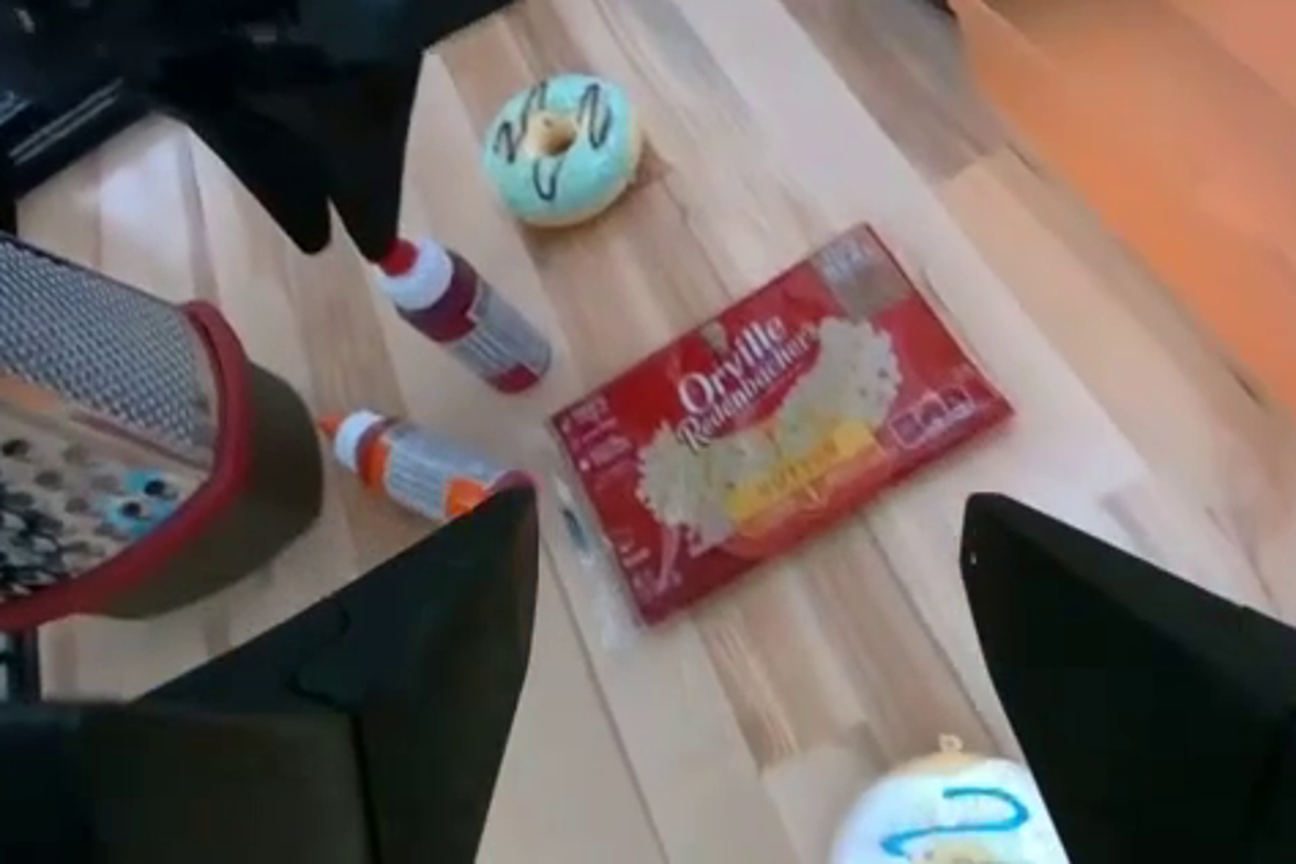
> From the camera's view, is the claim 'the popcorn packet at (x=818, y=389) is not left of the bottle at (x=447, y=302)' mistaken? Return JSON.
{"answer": "no"}
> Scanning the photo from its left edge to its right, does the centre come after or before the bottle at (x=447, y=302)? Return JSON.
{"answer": "after"}
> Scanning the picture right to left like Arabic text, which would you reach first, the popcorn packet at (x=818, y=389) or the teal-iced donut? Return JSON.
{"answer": "the popcorn packet"}
